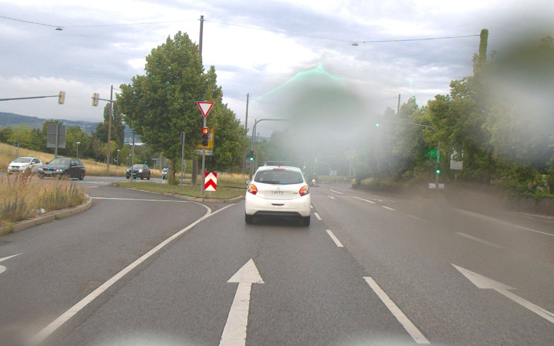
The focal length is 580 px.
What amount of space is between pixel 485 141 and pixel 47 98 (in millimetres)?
33657

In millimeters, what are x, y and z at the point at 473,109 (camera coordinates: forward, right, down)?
(37824, 12777, -3943)

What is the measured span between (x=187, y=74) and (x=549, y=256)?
29111mm

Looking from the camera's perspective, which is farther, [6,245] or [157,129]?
[157,129]

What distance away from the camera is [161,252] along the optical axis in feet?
32.2

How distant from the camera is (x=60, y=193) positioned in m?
15.6

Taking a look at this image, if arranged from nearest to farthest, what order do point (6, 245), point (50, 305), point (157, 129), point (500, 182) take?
point (50, 305) → point (6, 245) → point (500, 182) → point (157, 129)

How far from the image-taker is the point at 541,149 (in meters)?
30.1

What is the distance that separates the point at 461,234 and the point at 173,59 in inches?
1069

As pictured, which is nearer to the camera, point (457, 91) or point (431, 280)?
point (431, 280)

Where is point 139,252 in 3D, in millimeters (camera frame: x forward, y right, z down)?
(9585, -2262, 1256)

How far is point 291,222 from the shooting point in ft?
51.8

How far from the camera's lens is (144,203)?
69.0 ft

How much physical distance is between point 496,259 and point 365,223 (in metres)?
6.28

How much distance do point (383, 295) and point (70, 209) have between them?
449 inches

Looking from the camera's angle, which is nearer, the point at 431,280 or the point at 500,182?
the point at 431,280

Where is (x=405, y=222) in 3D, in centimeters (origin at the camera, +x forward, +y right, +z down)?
(1724, 381, 139)

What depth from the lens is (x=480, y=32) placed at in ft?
135

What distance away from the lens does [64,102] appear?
154 feet

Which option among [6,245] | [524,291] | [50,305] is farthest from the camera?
[6,245]

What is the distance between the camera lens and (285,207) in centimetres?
1382

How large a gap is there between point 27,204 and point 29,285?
6.51 m

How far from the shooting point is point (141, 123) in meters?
38.1
